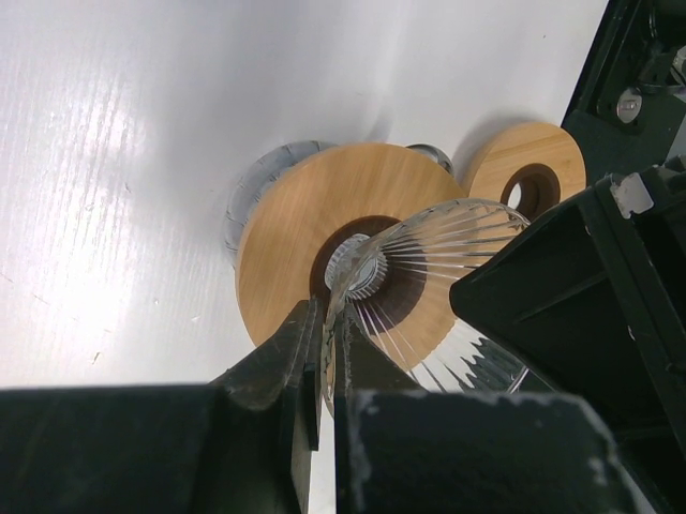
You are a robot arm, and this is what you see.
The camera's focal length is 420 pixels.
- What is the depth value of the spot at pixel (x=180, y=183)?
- Approximately 24.7 cm.
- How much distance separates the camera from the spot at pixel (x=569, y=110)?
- Approximately 34.9 cm.
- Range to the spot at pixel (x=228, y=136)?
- Approximately 24.9 cm.
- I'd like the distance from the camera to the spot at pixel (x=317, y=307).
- Approximately 13.0 cm.
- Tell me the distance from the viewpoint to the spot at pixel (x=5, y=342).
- Approximately 23.6 cm.
